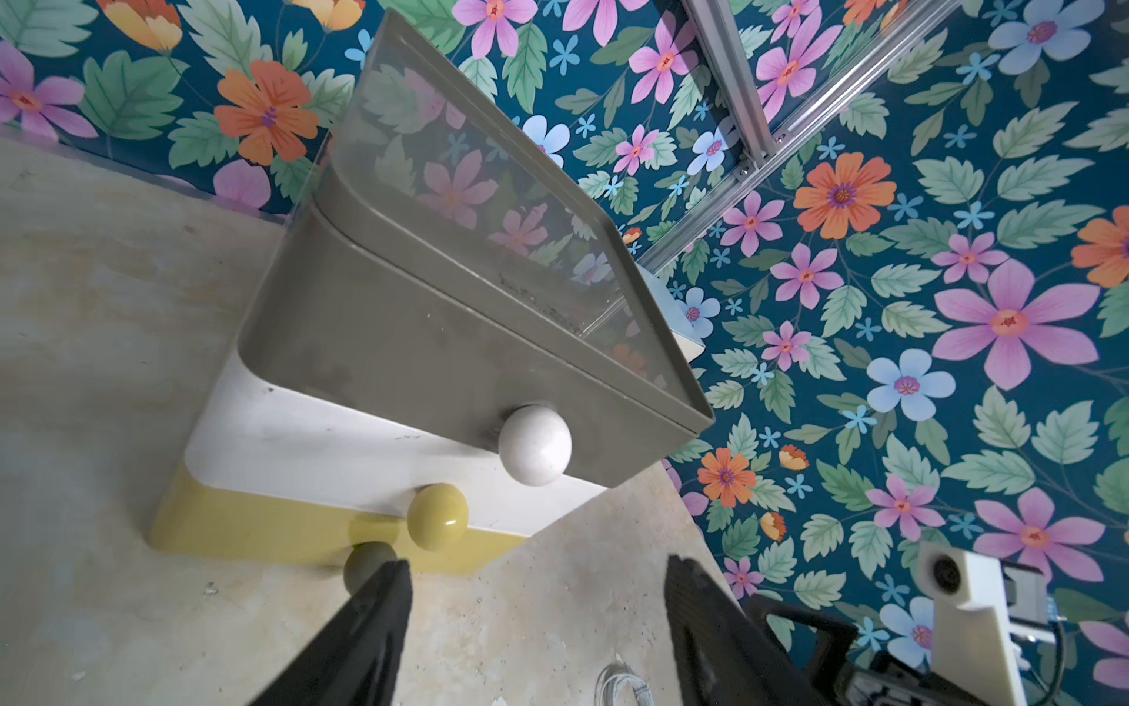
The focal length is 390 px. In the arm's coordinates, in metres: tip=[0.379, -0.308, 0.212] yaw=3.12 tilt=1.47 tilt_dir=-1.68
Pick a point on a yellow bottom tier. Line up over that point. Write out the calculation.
Yellow bottom tier: at (209, 520)
Where the gripper would land: below the picture
Gap right in the picture: about -0.070 m
Gap up in the picture: about 0.057 m
Picture right, in the arm's axes = (cos(yaw), sin(yaw)) = (cos(3.12), sin(3.12)) = (-1.000, 0.022)
Picture up, in the arm's axes = (-sin(yaw), cos(yaw)) = (-0.022, -1.000)
Move = gap right * picture right + gap up * picture up = -0.070 * (-1.000, 0.022) + 0.057 * (-0.022, -1.000) = (0.069, -0.059) m
New position = tip + move = (0.379, -0.308) + (0.069, -0.059) = (0.448, -0.367) m
Length of the move = sqrt(0.069^2 + (-0.059)^2) = 0.091 m
Lined up before the move (within 0.02 m)? 0.091 >= 0.02, so no
